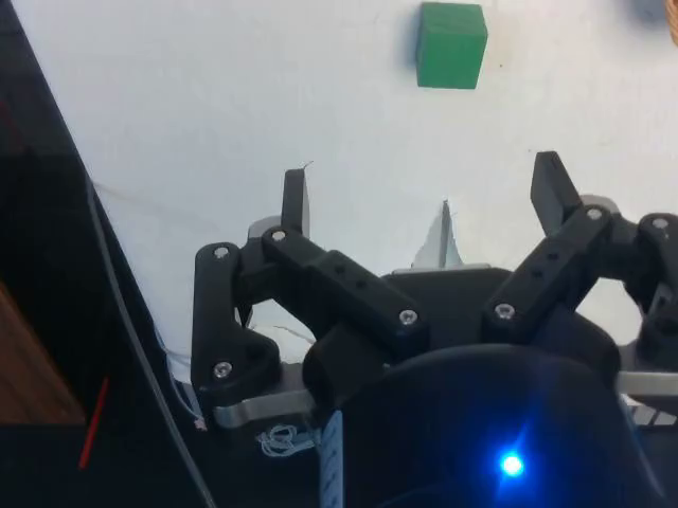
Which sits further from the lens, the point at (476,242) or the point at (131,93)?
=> The point at (476,242)
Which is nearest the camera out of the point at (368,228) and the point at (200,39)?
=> The point at (200,39)
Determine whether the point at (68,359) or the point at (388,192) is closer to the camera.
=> The point at (388,192)
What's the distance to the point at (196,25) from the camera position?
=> About 0.564 m
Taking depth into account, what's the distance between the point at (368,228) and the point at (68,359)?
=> About 1.256 m
